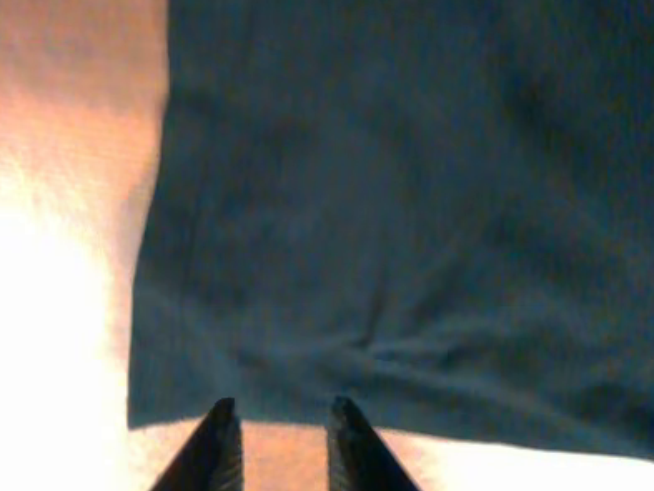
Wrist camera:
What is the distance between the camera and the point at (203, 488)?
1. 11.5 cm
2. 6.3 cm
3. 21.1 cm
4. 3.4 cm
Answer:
2
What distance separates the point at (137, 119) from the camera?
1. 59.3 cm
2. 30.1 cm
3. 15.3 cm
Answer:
3
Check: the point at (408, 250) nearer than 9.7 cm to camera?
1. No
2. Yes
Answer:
1
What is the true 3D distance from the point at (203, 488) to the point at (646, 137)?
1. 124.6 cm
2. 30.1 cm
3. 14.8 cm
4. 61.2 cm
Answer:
3
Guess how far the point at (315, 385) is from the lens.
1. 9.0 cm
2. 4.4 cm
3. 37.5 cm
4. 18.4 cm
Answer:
4
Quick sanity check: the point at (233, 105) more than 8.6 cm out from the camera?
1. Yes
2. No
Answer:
1
